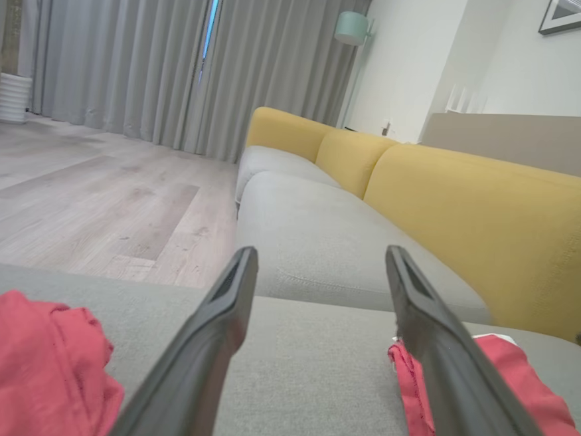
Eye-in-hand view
Operator: distance camera the spot at [227, 228]
Report lengths in feet.
Robot: 5.5 ft
Operator: Give me the range from the camera to the spot at [442, 329]. Report lengths in feet.
Robot: 0.2 ft
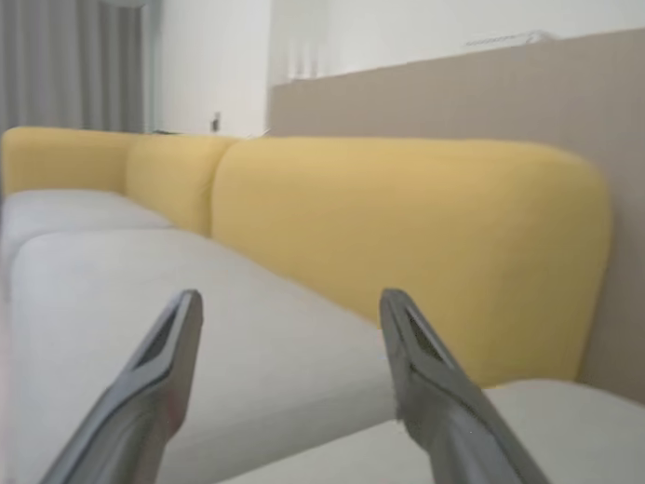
Operator: distance camera the spot at [638, 1]
Report lengths in feet.
Robot: 3.5 ft
Operator: Give me the range from the camera to the spot at [596, 249]. Report lengths in feet.
Robot: 2.6 ft
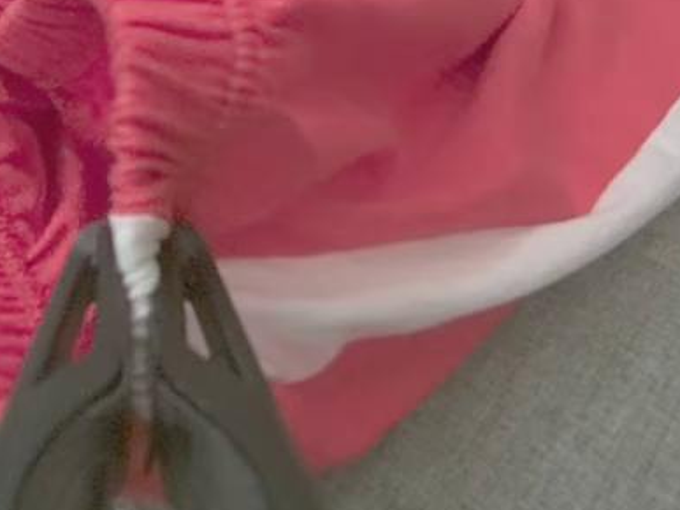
Operator: distance camera the spot at [570, 220]
Report lengths in feet.
Robot: 0.6 ft
Operator: Give me the range from the camera to the spot at [51, 60]. Report lengths in feet.
Robot: 0.4 ft
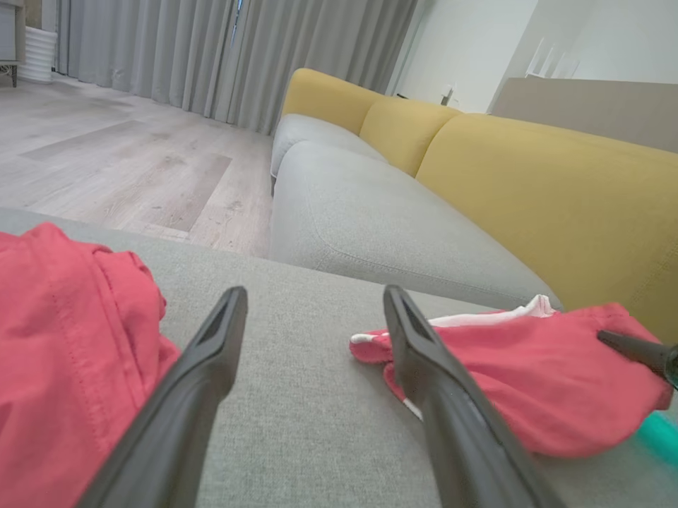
Operator: distance camera the spot at [472, 164]
Report lengths in feet.
Robot: 4.1 ft
Operator: Give me the range from the camera to the spot at [31, 22]. Report lengths in feet.
Robot: 7.1 ft
